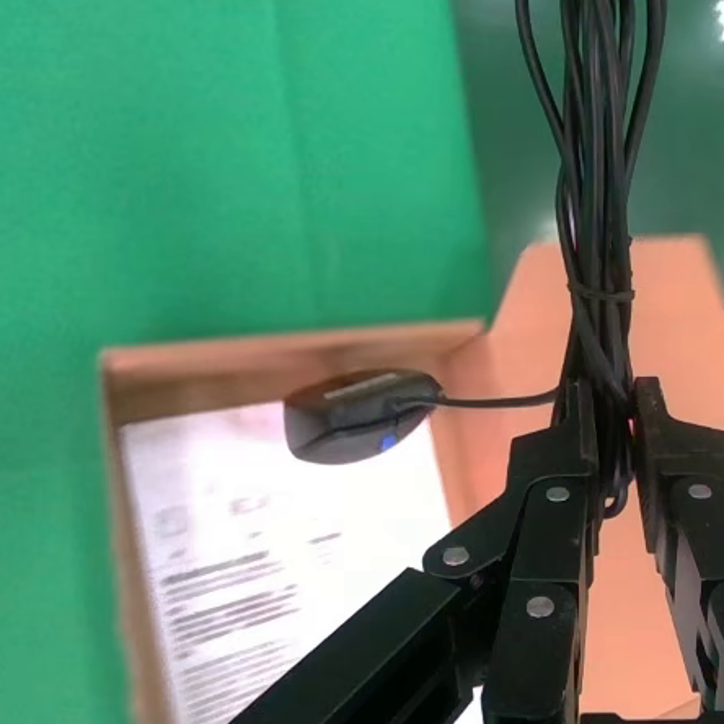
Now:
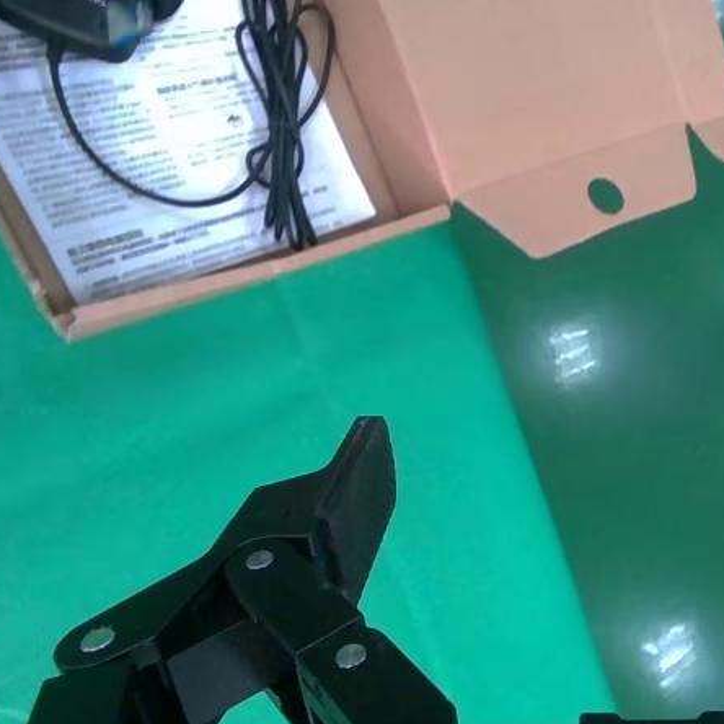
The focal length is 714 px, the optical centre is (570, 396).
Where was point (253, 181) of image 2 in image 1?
hidden
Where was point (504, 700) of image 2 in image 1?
out of view
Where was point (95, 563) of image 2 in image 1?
out of view
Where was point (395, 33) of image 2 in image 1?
hidden
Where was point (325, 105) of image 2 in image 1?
hidden
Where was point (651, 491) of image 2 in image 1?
out of view
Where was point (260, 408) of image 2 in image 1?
out of view
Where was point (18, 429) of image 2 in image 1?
out of view
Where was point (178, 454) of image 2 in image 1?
out of view
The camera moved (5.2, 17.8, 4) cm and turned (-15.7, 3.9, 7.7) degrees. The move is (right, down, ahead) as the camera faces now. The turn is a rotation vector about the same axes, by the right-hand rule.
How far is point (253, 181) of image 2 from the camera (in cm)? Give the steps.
Match in image 1: hidden, so can't triangulate
Estimated depth ≈ 34.2 cm
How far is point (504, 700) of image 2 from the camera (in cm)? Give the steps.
Match in image 1: out of view, so can't triangulate
Estimated depth ≈ 43.1 cm
